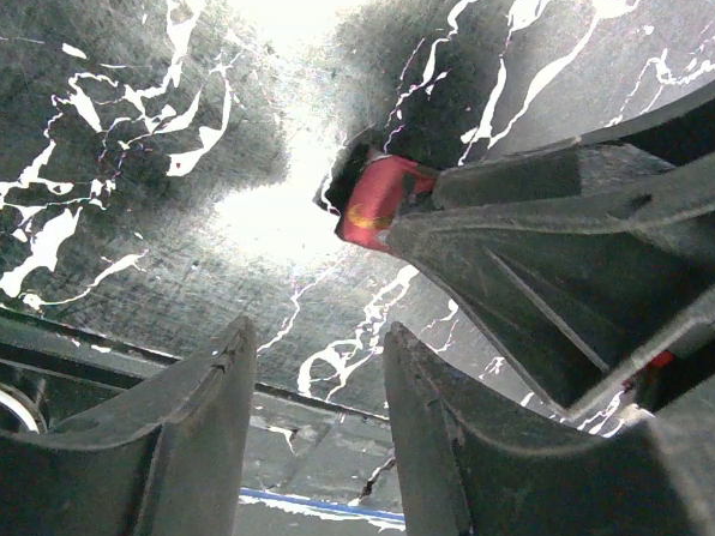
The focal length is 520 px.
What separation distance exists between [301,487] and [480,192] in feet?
0.63

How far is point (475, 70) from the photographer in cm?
19.2

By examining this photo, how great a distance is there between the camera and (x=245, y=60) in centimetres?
16.2

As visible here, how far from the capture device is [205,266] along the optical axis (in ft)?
0.63

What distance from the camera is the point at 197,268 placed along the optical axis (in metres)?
0.19

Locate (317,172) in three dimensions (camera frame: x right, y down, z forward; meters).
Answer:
(-0.015, -0.035, 0.190)

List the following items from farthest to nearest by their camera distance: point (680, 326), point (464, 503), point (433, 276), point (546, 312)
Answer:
point (433, 276) > point (546, 312) > point (680, 326) > point (464, 503)

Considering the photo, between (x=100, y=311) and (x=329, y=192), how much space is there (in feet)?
0.32

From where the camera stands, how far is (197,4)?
14.9 centimetres

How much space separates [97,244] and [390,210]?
10.3 centimetres

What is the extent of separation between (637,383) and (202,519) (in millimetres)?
123

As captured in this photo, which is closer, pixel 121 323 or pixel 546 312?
pixel 546 312

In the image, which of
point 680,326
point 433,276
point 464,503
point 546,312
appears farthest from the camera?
point 433,276

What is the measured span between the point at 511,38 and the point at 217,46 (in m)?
0.10

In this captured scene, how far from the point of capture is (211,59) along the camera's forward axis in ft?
0.52

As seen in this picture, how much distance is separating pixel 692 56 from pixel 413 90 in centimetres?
12.8

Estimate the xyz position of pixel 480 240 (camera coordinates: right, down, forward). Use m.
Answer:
(0.036, -0.008, 0.157)

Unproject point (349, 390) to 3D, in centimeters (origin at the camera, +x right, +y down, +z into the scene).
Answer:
(-0.4, 6.0, 25.3)

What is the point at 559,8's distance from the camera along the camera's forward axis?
0.19 m

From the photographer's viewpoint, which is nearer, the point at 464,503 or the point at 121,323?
the point at 464,503

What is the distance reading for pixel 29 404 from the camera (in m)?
0.18

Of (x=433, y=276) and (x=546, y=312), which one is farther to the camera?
(x=433, y=276)

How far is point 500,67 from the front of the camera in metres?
0.20
